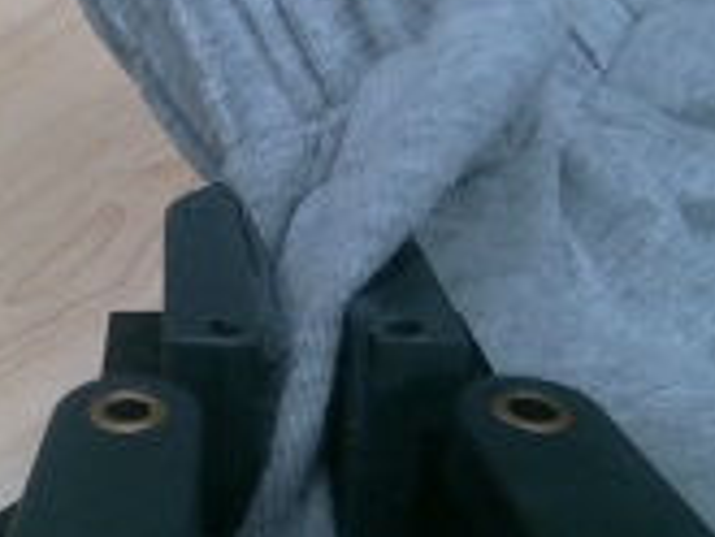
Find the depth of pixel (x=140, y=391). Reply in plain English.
Relative to the camera, pixel (x=140, y=391) sits at a depth of 7 centimetres.
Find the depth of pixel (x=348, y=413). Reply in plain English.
Relative to the camera, pixel (x=348, y=413) sits at a depth of 9 centimetres.
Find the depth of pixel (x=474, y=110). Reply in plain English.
Relative to the camera, pixel (x=474, y=110) sits at a depth of 12 centimetres.
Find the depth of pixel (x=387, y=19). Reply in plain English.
Relative to the camera, pixel (x=387, y=19) sits at a depth of 14 centimetres.
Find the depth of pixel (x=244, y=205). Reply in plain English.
Relative to the camera, pixel (x=244, y=205) sits at a depth of 12 centimetres.
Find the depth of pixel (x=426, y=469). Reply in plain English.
Relative to the camera, pixel (x=426, y=469) sits at a depth of 9 centimetres.
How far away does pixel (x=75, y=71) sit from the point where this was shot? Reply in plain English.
In this image, the depth of pixel (x=75, y=71) is roughly 24 centimetres.
